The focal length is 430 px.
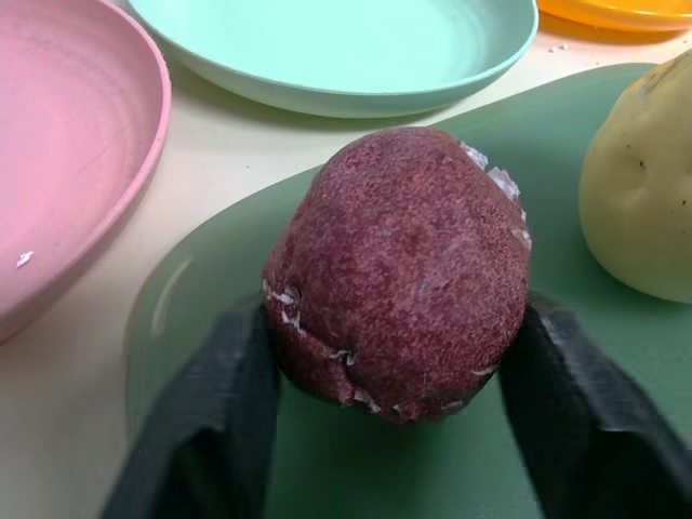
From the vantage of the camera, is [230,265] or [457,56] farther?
[457,56]

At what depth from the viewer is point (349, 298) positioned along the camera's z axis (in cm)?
7.0

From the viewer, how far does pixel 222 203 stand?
146 mm

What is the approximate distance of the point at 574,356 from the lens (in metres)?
0.07

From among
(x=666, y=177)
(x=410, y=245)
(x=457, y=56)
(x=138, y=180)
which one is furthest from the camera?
(x=457, y=56)

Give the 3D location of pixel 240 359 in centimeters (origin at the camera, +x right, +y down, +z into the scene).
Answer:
(-1.7, 1.6, 6.8)

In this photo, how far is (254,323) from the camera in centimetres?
7.7

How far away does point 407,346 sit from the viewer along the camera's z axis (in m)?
0.07

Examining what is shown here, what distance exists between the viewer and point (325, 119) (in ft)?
0.59

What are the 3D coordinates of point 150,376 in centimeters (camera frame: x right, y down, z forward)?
(-4.9, 2.9, 10.6)

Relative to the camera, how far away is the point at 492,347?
7.5 cm

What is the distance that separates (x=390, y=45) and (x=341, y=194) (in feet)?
0.55

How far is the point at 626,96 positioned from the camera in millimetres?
113

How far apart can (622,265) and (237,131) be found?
141 millimetres

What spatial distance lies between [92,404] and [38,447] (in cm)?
1.3

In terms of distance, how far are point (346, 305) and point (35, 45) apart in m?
0.19

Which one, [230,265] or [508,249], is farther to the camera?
[230,265]

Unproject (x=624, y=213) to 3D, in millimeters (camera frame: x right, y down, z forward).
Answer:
(72, -12, 110)

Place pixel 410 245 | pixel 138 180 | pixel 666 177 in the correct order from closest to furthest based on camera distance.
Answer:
pixel 410 245 → pixel 666 177 → pixel 138 180

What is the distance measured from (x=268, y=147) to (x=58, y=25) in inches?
4.14

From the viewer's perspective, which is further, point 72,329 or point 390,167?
point 72,329

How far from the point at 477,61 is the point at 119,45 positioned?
6.24 inches

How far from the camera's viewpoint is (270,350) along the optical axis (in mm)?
83
